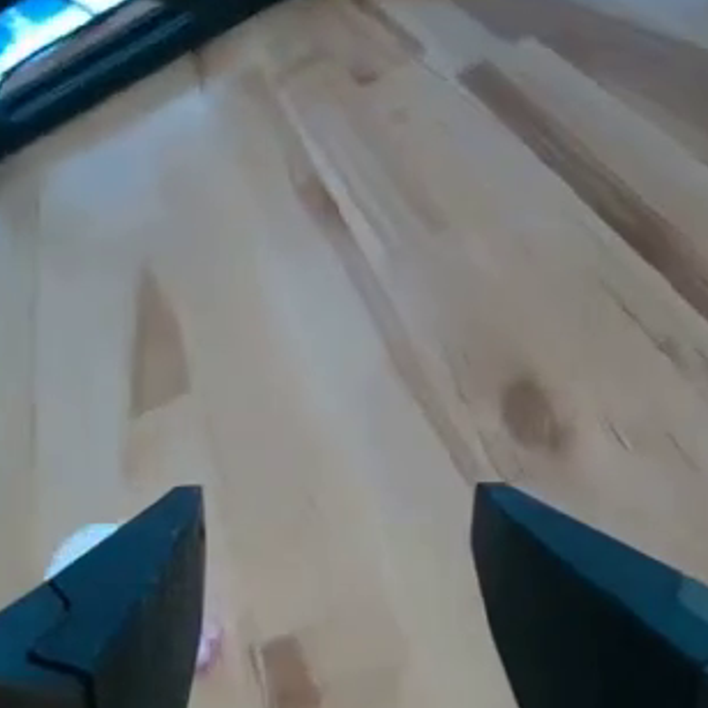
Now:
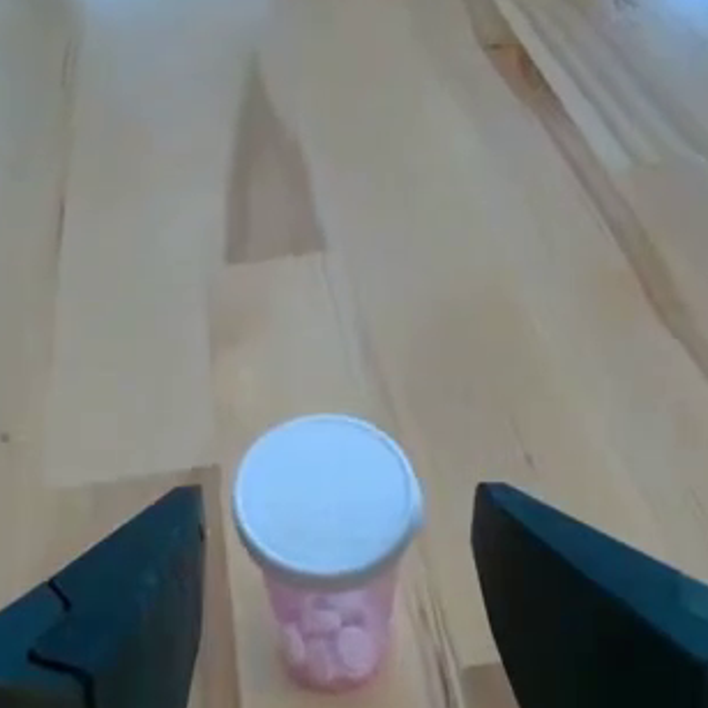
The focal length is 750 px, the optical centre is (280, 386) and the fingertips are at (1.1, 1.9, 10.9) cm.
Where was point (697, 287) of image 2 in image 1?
[423, 339]
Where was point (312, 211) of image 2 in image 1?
[184, 362]
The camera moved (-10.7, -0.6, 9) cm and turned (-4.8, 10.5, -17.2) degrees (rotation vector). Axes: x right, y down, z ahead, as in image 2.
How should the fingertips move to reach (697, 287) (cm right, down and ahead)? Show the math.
In image 1: (423, 339)
Lens distortion: small
With the camera's turn undone = (423, 339) rotated by (4.8, -10.5, 17.2) degrees = (303, 301)
Disparity in x = 303 − 697 = -394 px
Pixels from centre = 303 − 280 = 23 px
Depth = (focal length × move right − pixels from centre × move ahead) ÷ disparity = (750 × (-10.7) − 23 × 9) ÷ (-394) = (-8025 − 207) ÷ (-394) = -8232 ÷ (-394) = 20.9 cm
Right of the camera = (x − centre x) × depth ÷ focal length = (697 − 280) × 20.9 ÷ 750 = 11.6 cm
Down from the camera = (y − centre y) × depth ÷ focal length = (287 − 386) × 20.9 ÷ 750 = -2.8 cm
From the fingertips = (right, down, depth) − fingertips = (11.6, -2.8, 20.9) − (1.1, 1.9, 10.9) = (10.5, -4.7, 10.0) cm
If I closed now, would that point be between the fingertips? no
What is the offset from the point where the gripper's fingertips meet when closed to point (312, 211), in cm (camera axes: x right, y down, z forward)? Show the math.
In image 1: (184, 362)
Lens distortion: small
With the camera's turn undone = (184, 362) rotated by (4.8, -10.5, 17.2) degrees = (62, 247)
Disparity in x = 62 − 312 = -250 px
Pixels from centre = 62 − 280 = -218 px
Depth = (focal length × move right − pixels from centre × move ahead) ÷ disparity = (750 × (-10.7) − (-218) × 9) ÷ (-250) = (-8025 − (-1962)) ÷ (-250) = -6063 ÷ (-250) = 24.3 cm
Right of the camera = (x − centre x) × depth ÷ focal length = (312 − 280) × 24.3 ÷ 750 = 1.0 cm
Down from the camera = (y − centre y) × depth ÷ focal length = (211 − 386) × 24.3 ÷ 750 = -5.7 cm
From the fingertips = (right, down, depth) − fingertips = (1.0, -5.7, 24.3) − (1.1, 1.9, 10.9) = (-0.1, -7.6, 13.4) cm
If I closed now, would that point be between the fingertips? no
